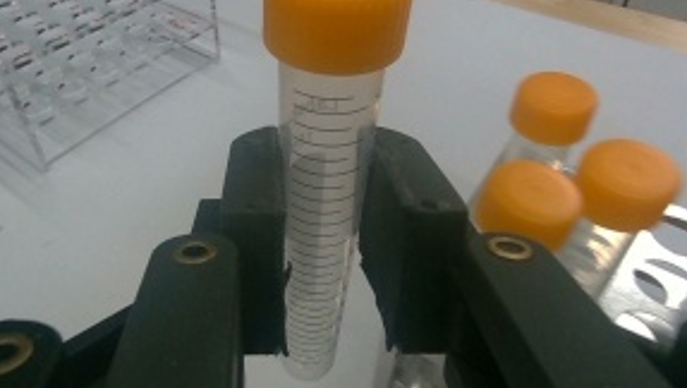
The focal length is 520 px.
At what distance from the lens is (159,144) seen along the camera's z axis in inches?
12.31

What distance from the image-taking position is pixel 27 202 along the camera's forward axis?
273 millimetres

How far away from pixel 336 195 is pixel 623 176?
0.236 feet

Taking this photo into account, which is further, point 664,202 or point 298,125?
point 664,202

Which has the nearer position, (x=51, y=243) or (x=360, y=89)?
(x=360, y=89)

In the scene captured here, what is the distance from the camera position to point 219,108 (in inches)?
13.43

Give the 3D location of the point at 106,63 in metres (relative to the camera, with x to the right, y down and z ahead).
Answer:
(-0.145, -0.080, 0.302)

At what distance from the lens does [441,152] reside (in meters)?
0.322

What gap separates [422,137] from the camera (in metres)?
0.331

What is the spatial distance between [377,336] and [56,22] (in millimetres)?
248

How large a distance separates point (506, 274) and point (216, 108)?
29.8 cm

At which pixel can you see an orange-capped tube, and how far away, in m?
(329,166), 0.084 m

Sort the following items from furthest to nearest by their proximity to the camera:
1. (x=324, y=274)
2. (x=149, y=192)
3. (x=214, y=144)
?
1. (x=214, y=144)
2. (x=149, y=192)
3. (x=324, y=274)

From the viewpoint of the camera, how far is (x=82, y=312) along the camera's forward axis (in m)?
0.230

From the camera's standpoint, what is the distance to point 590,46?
41.5 centimetres

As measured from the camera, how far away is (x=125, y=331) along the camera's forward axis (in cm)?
5.6

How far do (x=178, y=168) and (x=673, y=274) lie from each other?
0.784 ft

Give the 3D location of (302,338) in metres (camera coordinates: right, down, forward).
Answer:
(-0.010, 0.033, 0.119)
